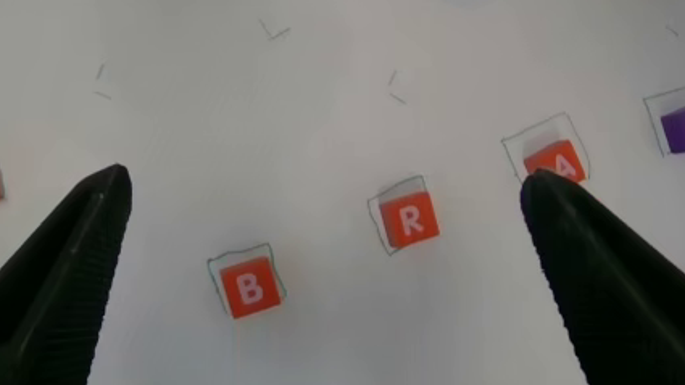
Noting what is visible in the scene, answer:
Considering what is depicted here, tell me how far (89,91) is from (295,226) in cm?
14.8

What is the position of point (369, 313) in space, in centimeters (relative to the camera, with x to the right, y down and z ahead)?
(1.7, 7.9, 34.0)

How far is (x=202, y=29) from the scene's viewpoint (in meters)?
0.313

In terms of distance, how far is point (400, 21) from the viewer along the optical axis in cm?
35.4

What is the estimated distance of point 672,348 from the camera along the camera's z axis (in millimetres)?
83

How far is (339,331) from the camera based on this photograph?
33.4 cm

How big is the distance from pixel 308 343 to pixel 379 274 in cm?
6.4

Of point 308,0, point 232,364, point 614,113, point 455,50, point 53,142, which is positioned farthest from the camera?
point 614,113

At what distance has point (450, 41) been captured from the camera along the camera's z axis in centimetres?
36.5

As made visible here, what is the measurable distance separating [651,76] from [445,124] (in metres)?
0.174

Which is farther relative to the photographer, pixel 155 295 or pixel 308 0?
pixel 308 0

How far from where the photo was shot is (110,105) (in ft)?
0.968

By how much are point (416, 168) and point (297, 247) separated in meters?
0.096

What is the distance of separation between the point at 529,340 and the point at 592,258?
0.302 meters

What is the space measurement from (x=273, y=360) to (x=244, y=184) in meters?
0.111

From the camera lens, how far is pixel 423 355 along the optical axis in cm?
35.1

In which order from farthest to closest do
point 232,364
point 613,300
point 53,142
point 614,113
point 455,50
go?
point 614,113 > point 455,50 > point 232,364 > point 53,142 > point 613,300

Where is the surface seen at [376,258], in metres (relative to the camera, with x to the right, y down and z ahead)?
(0.021, 0.043, 0.343)

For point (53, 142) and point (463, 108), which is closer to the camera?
point (53, 142)

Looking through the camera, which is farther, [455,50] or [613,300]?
[455,50]

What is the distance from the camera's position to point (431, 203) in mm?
342

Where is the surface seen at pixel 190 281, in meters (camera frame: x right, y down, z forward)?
(-0.092, 0.054, 0.306)

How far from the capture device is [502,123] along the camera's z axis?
37.5 cm
